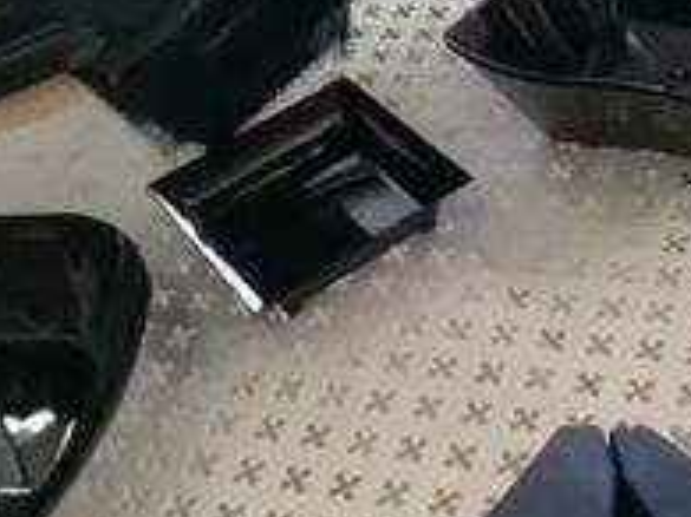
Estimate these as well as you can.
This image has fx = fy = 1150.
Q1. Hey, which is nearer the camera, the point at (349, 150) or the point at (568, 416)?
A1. the point at (568, 416)

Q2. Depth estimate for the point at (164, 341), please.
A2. 0.289 meters

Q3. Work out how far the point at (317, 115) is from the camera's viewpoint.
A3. 0.317 meters

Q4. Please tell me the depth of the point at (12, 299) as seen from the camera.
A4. 0.283 meters

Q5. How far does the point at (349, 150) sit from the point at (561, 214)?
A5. 0.061 meters

